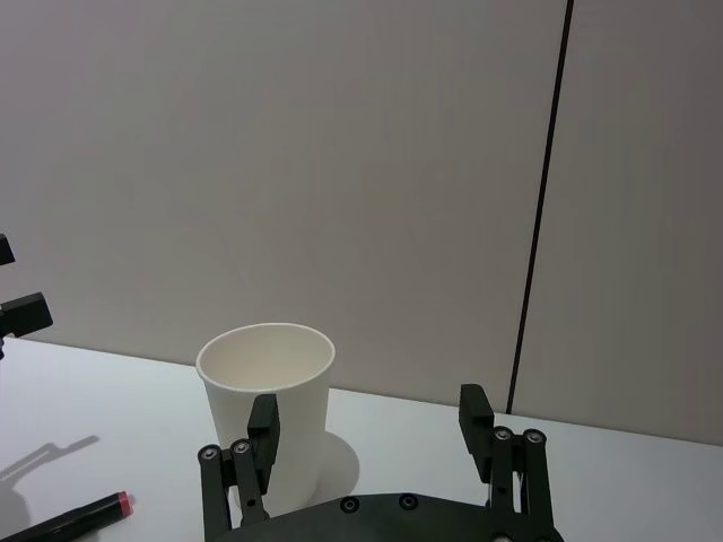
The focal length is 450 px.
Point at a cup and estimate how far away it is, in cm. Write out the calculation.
Location: (285, 360)
Edge pixels: (255, 325), (309, 498)
Span in the image = √((309 − 255)² + (498 − 325)²) = 181 px
Actual span ≈ 13.0 cm
Distance from the camera = focal length × actual span / span in the image = 450 × 13.0 / 181 = 32.3 cm
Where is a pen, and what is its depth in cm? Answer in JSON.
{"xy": [94, 516], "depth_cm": 28.7}
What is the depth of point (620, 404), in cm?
38.3
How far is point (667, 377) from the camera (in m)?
0.364
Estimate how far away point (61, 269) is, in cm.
47.5
